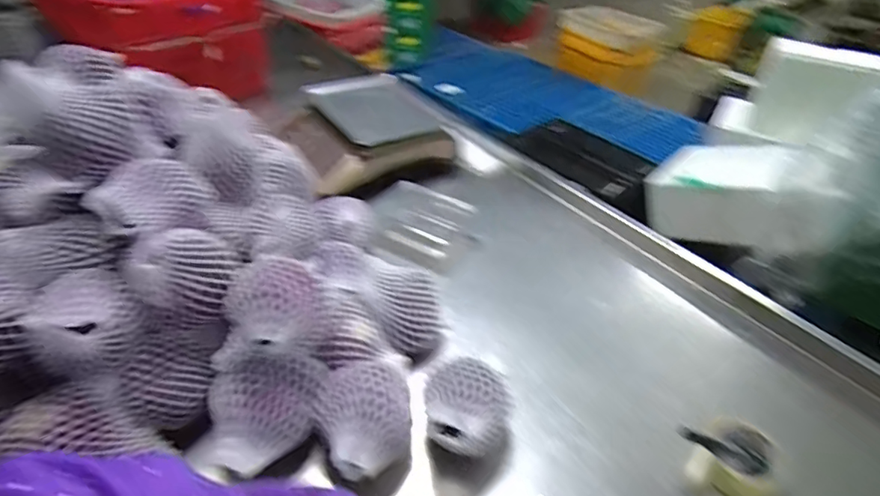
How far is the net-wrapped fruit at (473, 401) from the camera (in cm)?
66.4
